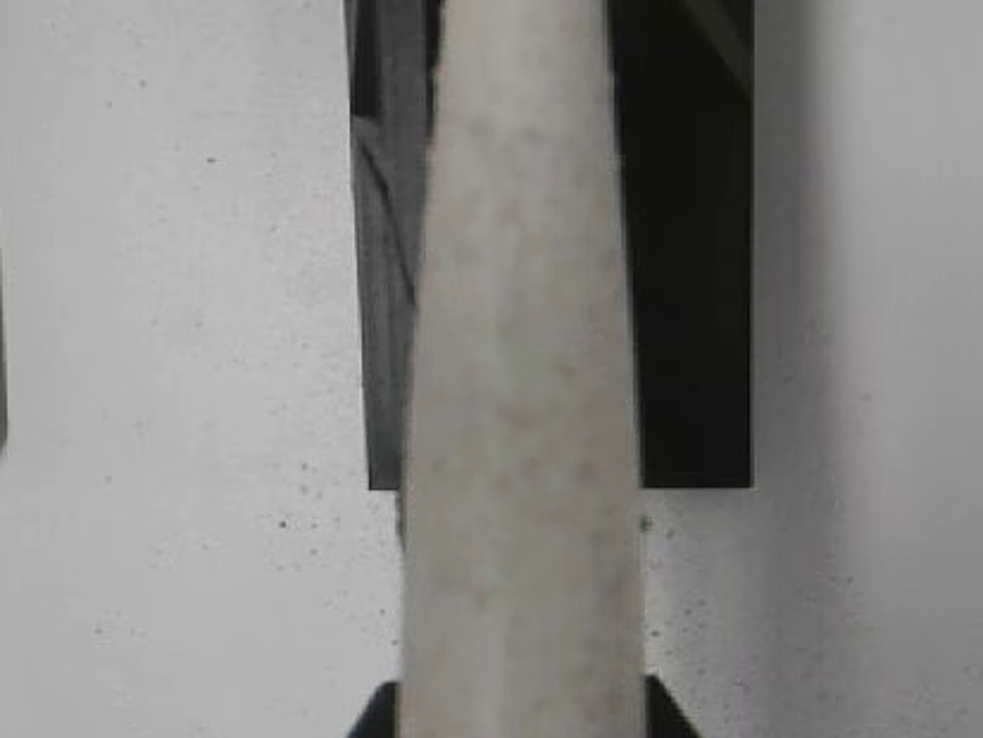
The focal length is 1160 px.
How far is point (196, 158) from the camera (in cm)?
24.0
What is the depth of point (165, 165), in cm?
24.1
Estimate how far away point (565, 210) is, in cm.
8.7
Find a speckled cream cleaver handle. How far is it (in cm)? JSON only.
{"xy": [522, 724], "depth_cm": 8.3}
